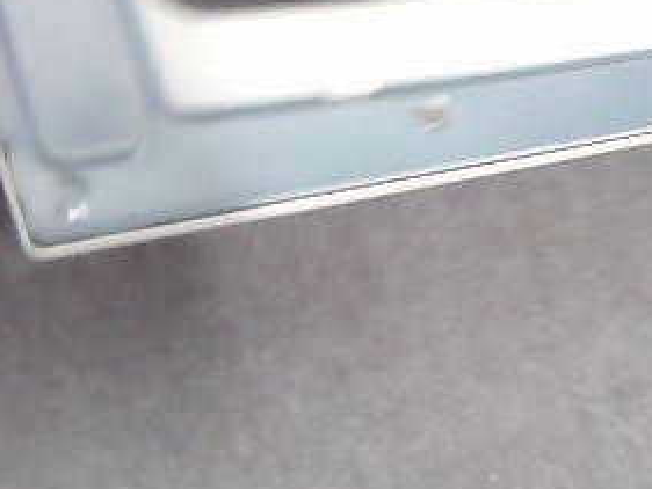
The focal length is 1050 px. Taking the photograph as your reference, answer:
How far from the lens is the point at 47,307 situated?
0.241m

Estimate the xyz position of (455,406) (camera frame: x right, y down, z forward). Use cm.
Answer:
(3.3, 4.2, 27.0)

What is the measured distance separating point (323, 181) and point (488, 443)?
9.5 cm

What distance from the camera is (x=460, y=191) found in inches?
11.08

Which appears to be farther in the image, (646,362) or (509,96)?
(646,362)

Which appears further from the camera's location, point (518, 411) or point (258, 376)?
point (518, 411)

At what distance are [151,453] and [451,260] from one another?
90 millimetres

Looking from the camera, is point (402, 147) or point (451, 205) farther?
point (451, 205)

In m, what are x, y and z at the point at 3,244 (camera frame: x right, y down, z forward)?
(-0.067, 0.001, 0.240)

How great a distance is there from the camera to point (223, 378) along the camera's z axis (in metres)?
0.250

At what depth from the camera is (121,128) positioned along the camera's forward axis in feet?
0.673

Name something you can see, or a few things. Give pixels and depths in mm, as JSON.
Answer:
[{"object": "lowered door", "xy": [504, 98], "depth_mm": 237}]

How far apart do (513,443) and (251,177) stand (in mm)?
111

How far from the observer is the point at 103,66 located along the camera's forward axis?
0.207 meters

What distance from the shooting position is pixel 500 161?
0.760 feet

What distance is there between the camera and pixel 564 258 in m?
0.289

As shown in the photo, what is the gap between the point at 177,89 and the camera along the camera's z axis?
0.211 metres

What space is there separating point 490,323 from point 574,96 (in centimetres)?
6.6
